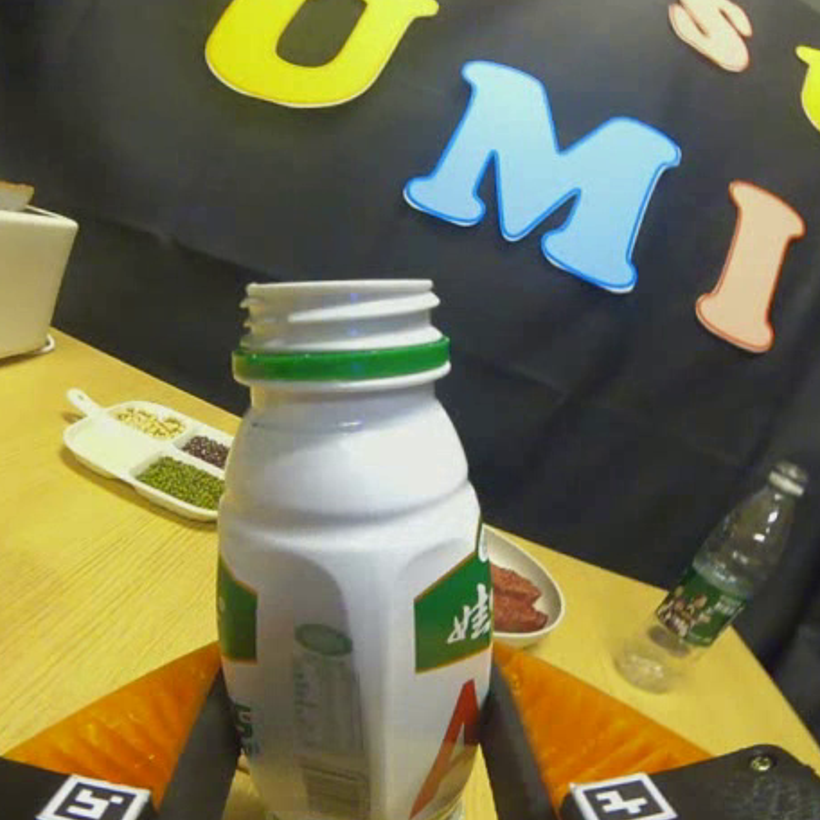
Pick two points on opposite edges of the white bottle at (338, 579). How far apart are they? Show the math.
Actual size: about 5.1 cm
Opposite edges: (218, 579), (488, 579)
Size in the image = 488 - 218 = 270 px
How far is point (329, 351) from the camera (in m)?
0.096
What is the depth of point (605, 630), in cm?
48.3
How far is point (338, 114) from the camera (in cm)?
76.2
